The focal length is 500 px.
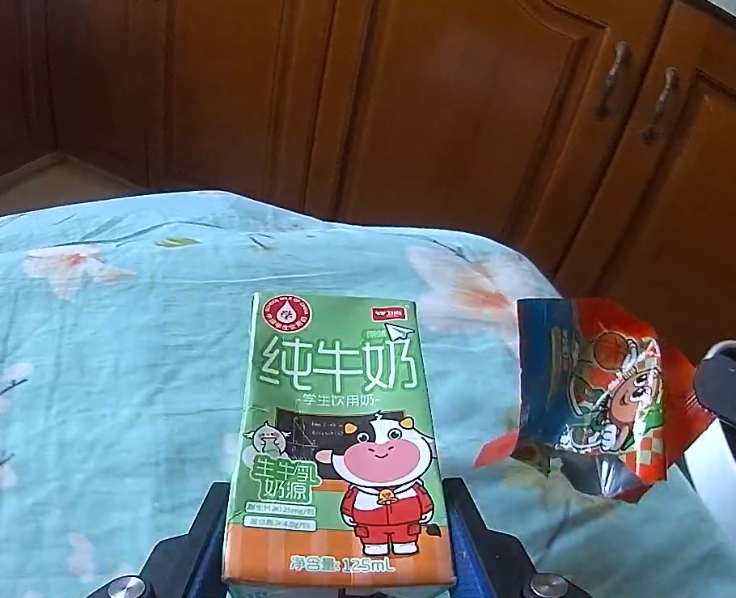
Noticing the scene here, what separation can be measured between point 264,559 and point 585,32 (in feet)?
2.105

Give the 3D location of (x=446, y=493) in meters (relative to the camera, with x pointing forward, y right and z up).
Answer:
(0.099, 0.017, -0.040)

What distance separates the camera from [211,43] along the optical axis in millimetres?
789

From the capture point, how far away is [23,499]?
0.126 meters

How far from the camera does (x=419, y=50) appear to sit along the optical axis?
0.634 metres

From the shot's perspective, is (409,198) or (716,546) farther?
(409,198)

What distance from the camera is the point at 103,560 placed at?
0.119m

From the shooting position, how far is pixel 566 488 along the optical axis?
0.554 feet

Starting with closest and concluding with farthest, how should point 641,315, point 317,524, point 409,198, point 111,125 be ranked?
1. point 317,524
2. point 641,315
3. point 409,198
4. point 111,125

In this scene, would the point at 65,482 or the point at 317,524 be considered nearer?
the point at 317,524

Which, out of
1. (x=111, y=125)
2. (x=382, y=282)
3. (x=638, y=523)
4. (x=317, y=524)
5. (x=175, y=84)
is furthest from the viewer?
(x=111, y=125)

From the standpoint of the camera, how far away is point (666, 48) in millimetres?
466

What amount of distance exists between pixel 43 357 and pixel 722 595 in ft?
0.961

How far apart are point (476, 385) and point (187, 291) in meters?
0.135

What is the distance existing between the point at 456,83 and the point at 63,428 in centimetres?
63.5

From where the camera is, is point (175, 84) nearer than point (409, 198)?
No

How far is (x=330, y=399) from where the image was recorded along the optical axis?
109mm

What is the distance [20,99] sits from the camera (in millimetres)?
1011

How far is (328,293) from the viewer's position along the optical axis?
0.232 metres

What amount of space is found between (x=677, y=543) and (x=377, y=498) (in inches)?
5.77

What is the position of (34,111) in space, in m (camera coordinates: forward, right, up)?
(1.067, -0.882, 0.545)

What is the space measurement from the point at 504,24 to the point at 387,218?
362 millimetres

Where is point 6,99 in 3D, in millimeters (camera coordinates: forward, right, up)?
(973, -915, 558)
